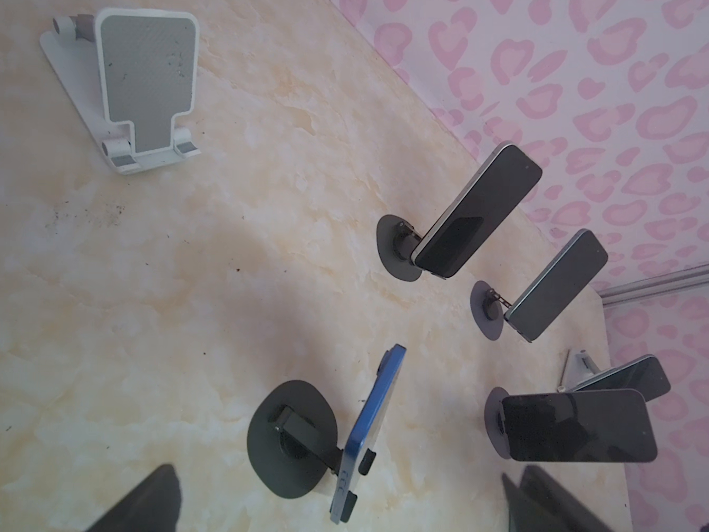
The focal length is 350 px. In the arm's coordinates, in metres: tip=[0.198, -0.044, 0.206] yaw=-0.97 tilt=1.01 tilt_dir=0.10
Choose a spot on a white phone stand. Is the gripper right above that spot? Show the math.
White phone stand: at (121, 55)
Going straight down, the gripper lands at: (159, 455)
Offset right in the image ~ -0.076 m
Offset up in the image ~ 0.213 m
Image right, in the arm's axes = (cos(yaw), sin(yaw)) = (cos(-0.97), sin(-0.97)) = (0.565, -0.825)
Image up, in the arm's axes = (-sin(yaw), cos(yaw)) = (0.825, 0.565)
Move = offset right * image right + offset up * image up = -0.076 * (0.565, -0.825) + 0.213 * (0.825, 0.565) = (0.133, 0.183) m
Target = tip + move = (0.198, -0.044) + (0.133, 0.183) = (0.331, 0.139) m
Distance to move = sqrt(0.133**2 + 0.183**2) = 0.226 m
Lined up (within 0.02 m)? 0.226 >= 0.02, so no
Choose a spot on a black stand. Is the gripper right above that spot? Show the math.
Black stand: at (398, 238)
Going straight down, the gripper lands at: (159, 455)
Offset right in the image ~ 0.238 m
Offset up in the image ~ 0.227 m
Image right, in the arm's axes = (cos(yaw), sin(yaw)) = (cos(-0.97), sin(-0.97)) = (0.565, -0.825)
Image up, in the arm's axes = (-sin(yaw), cos(yaw)) = (0.825, 0.565)
Move = offset right * image right + offset up * image up = 0.238 * (0.565, -0.825) + 0.227 * (0.825, 0.565) = (0.322, -0.068) m
Target = tip + move = (0.198, -0.044) + (0.322, -0.068) = (0.520, -0.112) m
Distance to move = sqrt(0.322**2 + (-0.068)**2) = 0.329 m
Lined up (within 0.02 m)? 0.329 >= 0.02, so no
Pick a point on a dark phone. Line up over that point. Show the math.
Dark phone: at (595, 425)
Going straight down, the gripper lands at: (159, 455)
Offset right in the image ~ 0.422 m
Offset up in the image ~ 0.018 m
Image right, in the arm's axes = (cos(yaw), sin(yaw)) = (cos(-0.97), sin(-0.97)) = (0.565, -0.825)
Image up, in the arm's axes = (-sin(yaw), cos(yaw)) = (0.825, 0.565)
Move = offset right * image right + offset up * image up = 0.422 * (0.565, -0.825) + 0.018 * (0.825, 0.565) = (0.253, -0.338) m
Target = tip + move = (0.198, -0.044) + (0.253, -0.338) = (0.451, -0.382) m
Distance to move = sqrt(0.253**2 + (-0.338)**2) = 0.422 m
Lined up already (within 0.02 m)? 0.422 >= 0.02, so no
